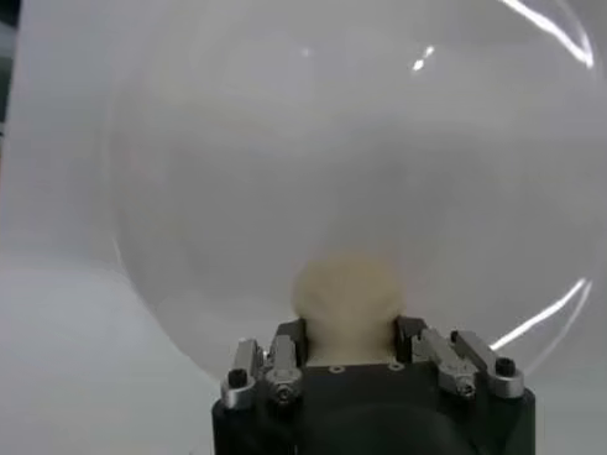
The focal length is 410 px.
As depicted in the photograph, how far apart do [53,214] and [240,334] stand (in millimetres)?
139

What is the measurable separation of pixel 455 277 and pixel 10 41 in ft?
2.95

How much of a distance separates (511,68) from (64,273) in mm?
315

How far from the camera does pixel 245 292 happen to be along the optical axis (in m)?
0.26

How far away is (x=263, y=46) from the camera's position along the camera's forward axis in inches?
10.30

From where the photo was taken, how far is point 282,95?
26.4cm

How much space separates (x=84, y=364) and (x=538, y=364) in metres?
0.29

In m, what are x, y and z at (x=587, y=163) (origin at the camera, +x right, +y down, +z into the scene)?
(0.189, -0.042, 0.257)

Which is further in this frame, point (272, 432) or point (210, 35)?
point (210, 35)

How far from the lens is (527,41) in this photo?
25.7 cm

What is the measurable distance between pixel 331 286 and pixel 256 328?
64 millimetres

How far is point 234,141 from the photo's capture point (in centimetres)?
26.3

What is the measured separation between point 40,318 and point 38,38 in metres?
0.18

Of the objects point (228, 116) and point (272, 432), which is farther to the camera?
point (228, 116)

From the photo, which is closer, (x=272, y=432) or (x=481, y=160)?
(x=272, y=432)

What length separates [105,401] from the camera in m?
0.26

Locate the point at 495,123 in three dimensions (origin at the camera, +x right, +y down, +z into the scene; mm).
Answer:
(126, -69, 260)

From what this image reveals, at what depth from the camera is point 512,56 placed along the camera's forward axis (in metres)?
0.26

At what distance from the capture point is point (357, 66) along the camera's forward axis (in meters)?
0.26

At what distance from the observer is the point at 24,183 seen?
0.27m

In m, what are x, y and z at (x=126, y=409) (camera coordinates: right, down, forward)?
(-0.109, 0.113, 0.257)
